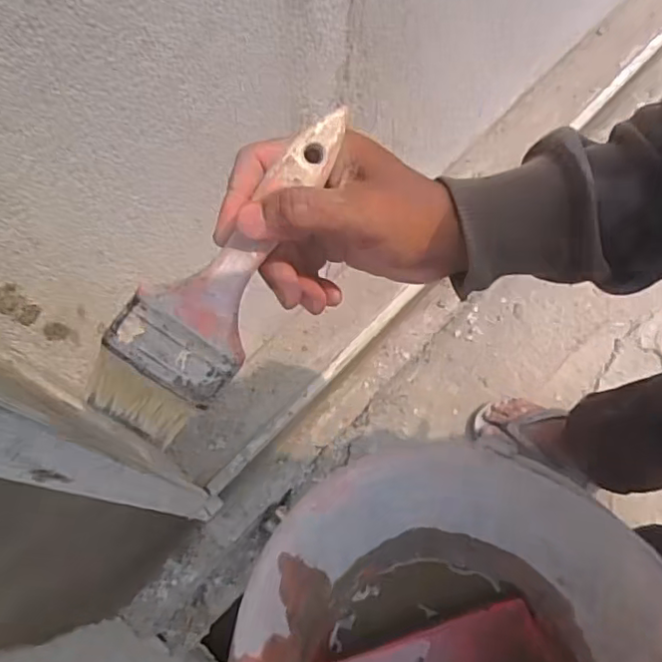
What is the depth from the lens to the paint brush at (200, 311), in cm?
28.8
